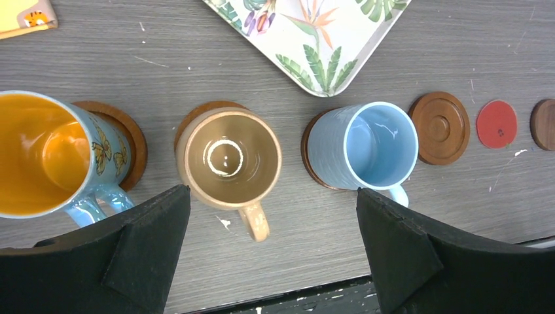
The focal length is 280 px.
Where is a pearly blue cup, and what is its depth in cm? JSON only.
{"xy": [363, 137], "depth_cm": 37.5}
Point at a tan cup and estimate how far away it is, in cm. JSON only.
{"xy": [226, 144], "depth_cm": 32.1}
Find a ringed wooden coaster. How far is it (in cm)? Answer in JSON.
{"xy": [107, 111], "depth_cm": 29.7}
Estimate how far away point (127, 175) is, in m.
0.30
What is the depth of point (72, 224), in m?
0.30
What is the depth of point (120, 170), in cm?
26.2
